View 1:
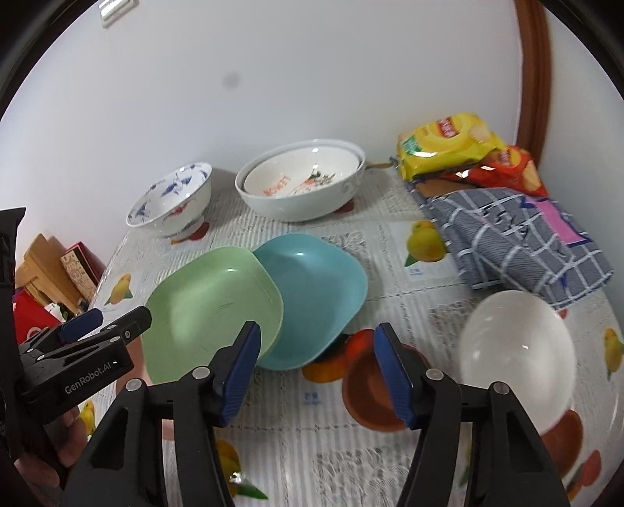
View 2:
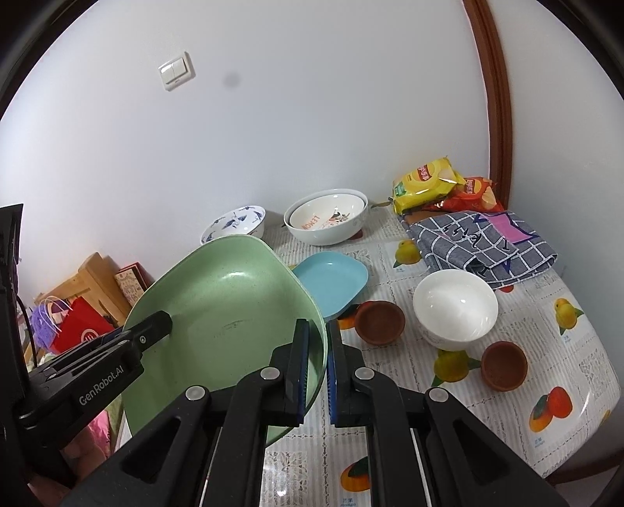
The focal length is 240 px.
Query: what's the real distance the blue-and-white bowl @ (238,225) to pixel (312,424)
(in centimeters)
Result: approx. 53.6 cm
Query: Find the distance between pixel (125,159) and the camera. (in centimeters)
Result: approx. 50.9 cm
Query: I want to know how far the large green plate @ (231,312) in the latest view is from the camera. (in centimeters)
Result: approx. 15.1 cm
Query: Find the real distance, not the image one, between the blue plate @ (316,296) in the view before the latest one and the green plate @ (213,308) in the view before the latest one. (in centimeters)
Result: approx. 10.7 cm
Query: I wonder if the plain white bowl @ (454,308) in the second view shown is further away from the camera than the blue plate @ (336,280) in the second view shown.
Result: no
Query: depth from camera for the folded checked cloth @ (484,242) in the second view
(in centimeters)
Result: approx. 37.7 cm
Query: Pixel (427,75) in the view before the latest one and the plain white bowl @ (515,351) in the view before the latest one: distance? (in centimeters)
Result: approx. 45.7 cm
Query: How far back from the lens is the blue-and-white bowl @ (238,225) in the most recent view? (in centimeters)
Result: approx. 63.6 cm
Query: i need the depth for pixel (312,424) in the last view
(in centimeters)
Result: approx. 25.8 cm
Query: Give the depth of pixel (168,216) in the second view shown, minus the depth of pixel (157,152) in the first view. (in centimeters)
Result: 26.9 cm
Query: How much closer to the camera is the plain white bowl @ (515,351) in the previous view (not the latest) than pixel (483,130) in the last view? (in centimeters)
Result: 31.7 cm
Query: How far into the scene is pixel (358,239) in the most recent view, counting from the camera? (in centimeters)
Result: approx. 52.5 cm
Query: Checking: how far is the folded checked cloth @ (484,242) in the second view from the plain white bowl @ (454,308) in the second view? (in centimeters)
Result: approx. 17.0 cm
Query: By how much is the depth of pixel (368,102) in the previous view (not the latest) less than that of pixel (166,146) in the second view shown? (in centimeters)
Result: 15.9 cm
